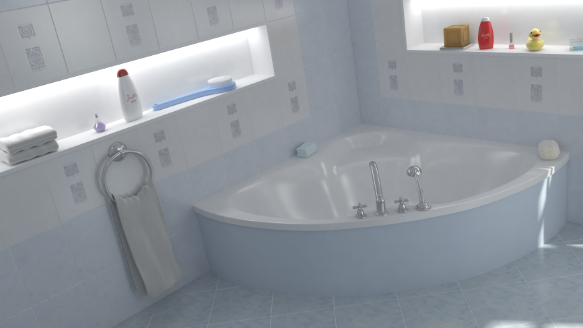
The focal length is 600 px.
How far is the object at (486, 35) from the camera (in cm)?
357.5
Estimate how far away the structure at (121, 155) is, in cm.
308.9
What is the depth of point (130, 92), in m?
3.135
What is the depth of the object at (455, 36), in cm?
373.8
